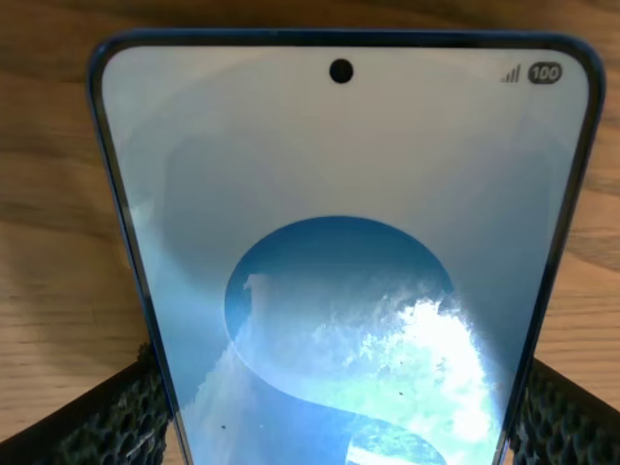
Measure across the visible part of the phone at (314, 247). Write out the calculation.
True span ~ 7.8 cm
Edges: (128, 247), (562, 247)
Span in the image = 562 - 128 = 434 px
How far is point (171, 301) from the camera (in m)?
0.08
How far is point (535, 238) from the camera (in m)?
0.07
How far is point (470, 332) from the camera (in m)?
0.08
